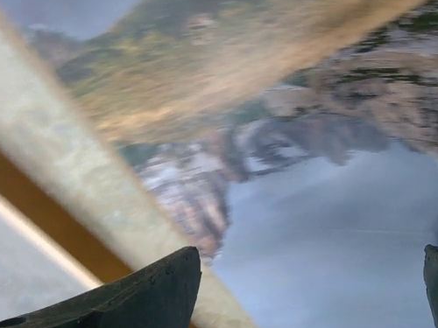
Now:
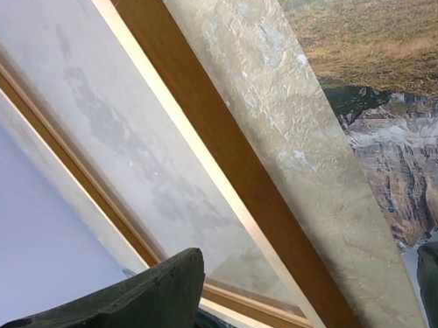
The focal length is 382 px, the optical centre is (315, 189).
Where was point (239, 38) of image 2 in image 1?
[42, 138]
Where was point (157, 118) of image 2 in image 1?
out of view
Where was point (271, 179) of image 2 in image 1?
[106, 245]
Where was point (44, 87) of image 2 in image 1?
out of view
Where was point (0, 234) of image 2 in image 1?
out of view
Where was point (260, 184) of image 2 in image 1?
[96, 251]
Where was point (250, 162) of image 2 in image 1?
[83, 235]
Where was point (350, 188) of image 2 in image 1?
[159, 227]
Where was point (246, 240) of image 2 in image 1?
hidden
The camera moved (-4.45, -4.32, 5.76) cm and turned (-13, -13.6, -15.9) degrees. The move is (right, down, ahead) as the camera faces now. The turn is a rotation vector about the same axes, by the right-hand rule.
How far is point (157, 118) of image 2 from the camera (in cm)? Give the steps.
In image 1: out of view, so can't triangulate
Depth: about 23.0 cm
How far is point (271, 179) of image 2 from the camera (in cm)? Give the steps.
In image 1: (106, 245)
Lens distortion: small
Without the rotation = (106, 245) rotated by (13, 13.6, 15.9) degrees = (215, 115)
Parallax in y = 115 - 179 = -64 px
Pixels from centre = 115 - 189 = -74 px
Depth = (focal length * move down - pixels from centre * move ahead) / parallax = (382 * (-4.32) - (-74) * 5.76) / (-64) = (-1650.24 - (-426.24)) / (-64) = -1224 / (-64) = 19.1 cm
